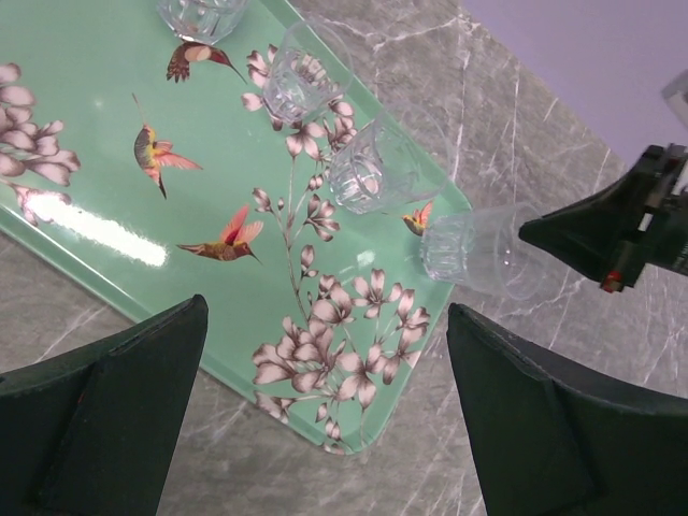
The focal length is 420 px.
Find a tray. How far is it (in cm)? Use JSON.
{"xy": [320, 327], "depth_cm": 38.0}
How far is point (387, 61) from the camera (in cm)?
47.3
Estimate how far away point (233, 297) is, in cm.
34.4
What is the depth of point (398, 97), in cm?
47.4
